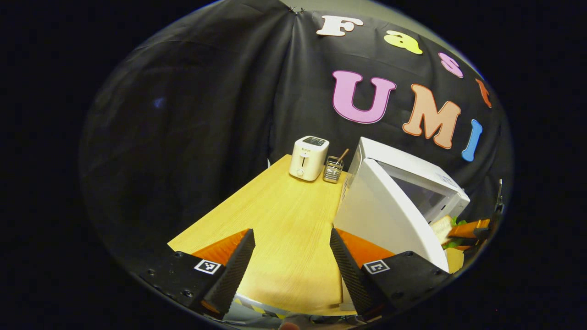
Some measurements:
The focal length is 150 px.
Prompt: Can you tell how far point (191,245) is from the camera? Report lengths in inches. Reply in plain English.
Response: The depth of point (191,245) is 9.4 inches.

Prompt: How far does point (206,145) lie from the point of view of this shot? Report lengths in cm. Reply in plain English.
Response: The distance between the lens and point (206,145) is 46.6 centimeters.

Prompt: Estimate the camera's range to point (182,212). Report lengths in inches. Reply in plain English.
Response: From where the picture was taken, point (182,212) is about 16.9 inches away.

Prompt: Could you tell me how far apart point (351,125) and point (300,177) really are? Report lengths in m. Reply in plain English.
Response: Measured in 3D, the distance from point (351,125) to point (300,177) is 0.412 meters.

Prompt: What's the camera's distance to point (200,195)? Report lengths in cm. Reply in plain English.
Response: In camera coordinates, point (200,195) has a depth of 50.3 centimeters.

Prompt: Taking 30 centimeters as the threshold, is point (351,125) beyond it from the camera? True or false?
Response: true

